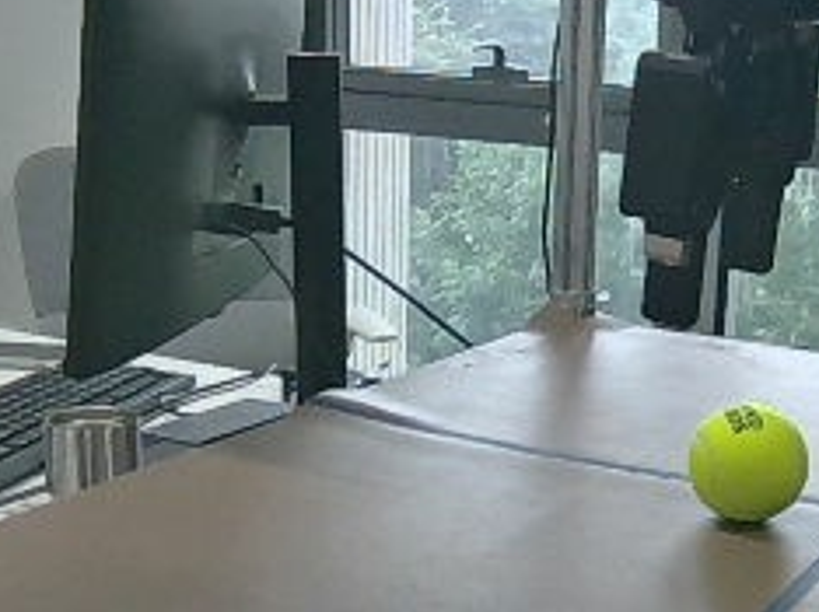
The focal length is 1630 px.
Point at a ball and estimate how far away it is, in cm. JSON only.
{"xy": [750, 452], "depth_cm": 88.8}
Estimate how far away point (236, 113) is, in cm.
123.3
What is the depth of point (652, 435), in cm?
109.8
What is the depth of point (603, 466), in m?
1.024
